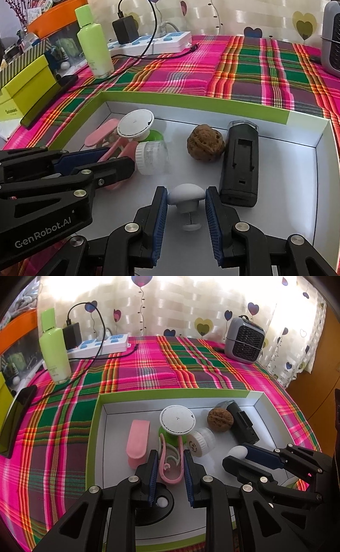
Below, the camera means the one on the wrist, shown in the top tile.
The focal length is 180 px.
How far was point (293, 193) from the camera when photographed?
0.356 ft

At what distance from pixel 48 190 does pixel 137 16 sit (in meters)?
0.552

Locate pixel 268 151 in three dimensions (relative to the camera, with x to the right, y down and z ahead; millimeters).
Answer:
(82, 11, 139)

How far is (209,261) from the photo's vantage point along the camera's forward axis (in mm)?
95

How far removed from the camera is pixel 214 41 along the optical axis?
351mm

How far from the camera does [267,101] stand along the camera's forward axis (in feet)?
0.601

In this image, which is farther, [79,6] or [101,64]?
[79,6]

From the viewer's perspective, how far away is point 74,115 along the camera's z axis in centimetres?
26.0

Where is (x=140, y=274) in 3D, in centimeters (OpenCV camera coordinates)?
(-2.2, 9.1, 9.8)

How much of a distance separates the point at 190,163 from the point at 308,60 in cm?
29.8

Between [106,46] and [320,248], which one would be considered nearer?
[320,248]

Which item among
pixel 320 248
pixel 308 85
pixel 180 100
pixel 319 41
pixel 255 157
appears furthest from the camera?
pixel 319 41

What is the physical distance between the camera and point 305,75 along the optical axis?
210mm

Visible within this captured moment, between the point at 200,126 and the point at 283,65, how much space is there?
0.216 m

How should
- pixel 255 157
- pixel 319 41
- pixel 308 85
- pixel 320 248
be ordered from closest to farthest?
pixel 320 248 < pixel 255 157 < pixel 308 85 < pixel 319 41

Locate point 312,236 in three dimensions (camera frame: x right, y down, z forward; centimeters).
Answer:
(9.4, 6.6, 8.2)

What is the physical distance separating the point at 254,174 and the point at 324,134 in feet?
0.239

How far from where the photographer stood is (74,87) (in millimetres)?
345

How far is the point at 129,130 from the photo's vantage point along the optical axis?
0.485ft

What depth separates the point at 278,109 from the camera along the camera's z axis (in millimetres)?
124

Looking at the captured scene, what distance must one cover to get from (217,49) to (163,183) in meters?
0.282

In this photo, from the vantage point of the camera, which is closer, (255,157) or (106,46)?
(255,157)

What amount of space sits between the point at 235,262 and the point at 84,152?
136 millimetres
